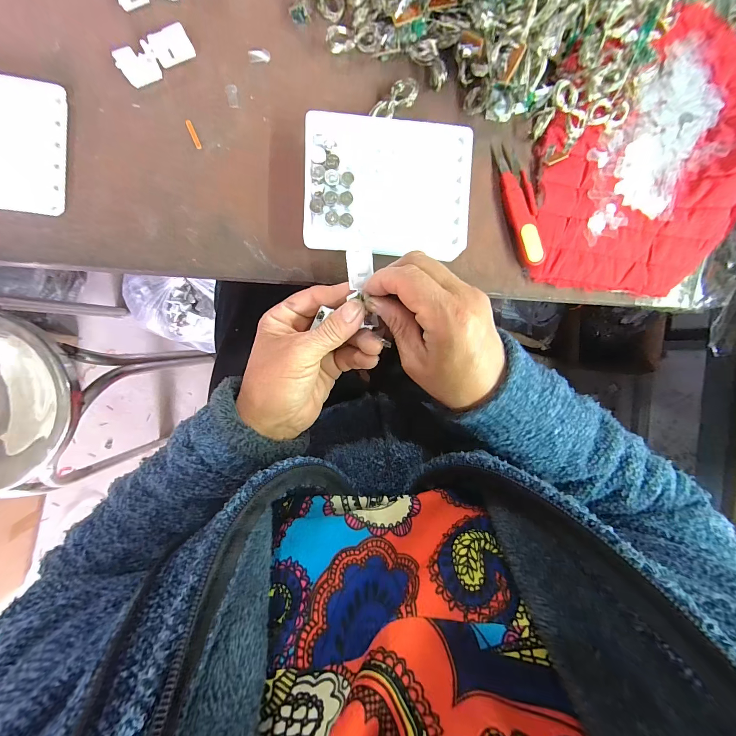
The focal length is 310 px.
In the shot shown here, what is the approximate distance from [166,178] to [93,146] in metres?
0.057

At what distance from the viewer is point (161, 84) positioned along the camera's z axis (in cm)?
24.6

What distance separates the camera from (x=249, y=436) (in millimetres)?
200

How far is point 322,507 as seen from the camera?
218mm

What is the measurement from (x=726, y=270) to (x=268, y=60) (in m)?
0.483

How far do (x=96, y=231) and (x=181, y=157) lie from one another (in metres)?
0.088

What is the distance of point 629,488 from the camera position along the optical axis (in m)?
0.234

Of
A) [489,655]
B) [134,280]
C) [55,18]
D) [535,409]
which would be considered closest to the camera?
[489,655]

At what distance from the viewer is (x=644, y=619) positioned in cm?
12.7

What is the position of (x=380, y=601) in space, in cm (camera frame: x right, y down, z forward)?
(0.7, 13.5, 18.0)

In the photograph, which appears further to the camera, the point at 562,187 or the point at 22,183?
the point at 562,187

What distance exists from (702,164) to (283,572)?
503 mm

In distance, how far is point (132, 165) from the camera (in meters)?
0.243

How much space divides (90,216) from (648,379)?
1365 millimetres

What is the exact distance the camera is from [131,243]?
0.244m

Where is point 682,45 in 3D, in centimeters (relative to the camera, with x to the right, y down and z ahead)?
(29.7, -30.4, 29.2)

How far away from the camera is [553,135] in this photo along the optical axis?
280mm

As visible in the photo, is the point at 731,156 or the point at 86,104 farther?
the point at 731,156

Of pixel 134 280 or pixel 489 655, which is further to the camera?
pixel 134 280

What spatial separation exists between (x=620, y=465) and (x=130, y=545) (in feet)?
1.216

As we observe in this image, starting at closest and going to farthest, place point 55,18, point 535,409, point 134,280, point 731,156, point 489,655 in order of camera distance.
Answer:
1. point 489,655
2. point 535,409
3. point 55,18
4. point 731,156
5. point 134,280

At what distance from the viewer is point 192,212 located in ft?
0.825

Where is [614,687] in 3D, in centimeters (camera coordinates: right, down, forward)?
(9.5, 12.3, 11.9)
